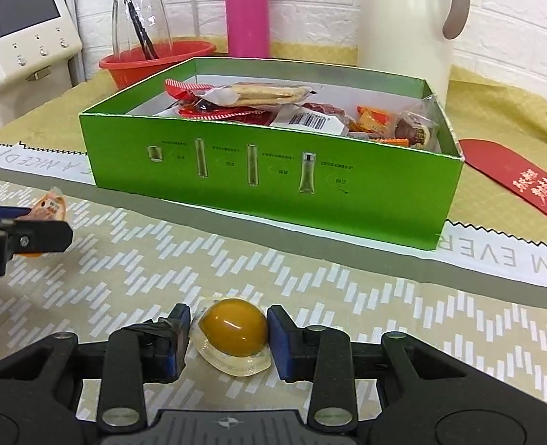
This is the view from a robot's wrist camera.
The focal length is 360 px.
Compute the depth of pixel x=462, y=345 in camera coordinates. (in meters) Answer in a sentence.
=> Seen from the camera, pixel x=462, y=345 lies at a depth of 0.17 meters.
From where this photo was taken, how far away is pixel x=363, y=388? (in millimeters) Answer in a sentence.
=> The range from the camera to pixel x=363, y=388 is 149 millimeters.
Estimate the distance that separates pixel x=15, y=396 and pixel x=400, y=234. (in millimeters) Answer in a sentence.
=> The distance from pixel x=15, y=396 to pixel x=400, y=234 is 227 millimeters.
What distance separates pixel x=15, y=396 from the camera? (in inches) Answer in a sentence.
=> The estimated depth of pixel x=15, y=396 from the camera is 2 inches.
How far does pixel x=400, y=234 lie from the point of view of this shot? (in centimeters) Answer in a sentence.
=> Pixel x=400, y=234 lies at roughly 23 centimeters from the camera.
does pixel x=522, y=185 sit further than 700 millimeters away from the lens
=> No.
